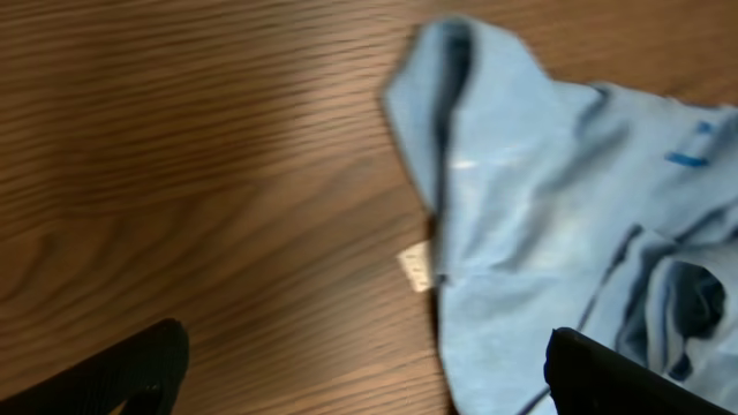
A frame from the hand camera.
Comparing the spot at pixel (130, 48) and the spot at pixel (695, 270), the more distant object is the spot at pixel (695, 270).
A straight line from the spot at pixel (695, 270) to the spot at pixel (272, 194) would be 9 inches long.
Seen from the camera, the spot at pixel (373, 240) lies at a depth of 8 inches.
